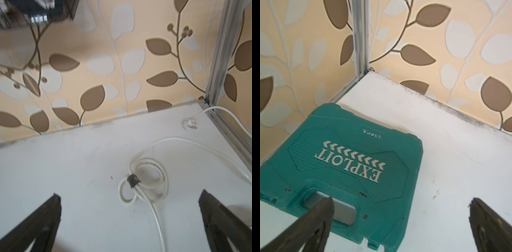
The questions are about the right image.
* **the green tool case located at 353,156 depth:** 25.3 cm
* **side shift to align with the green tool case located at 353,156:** 8.6 cm left
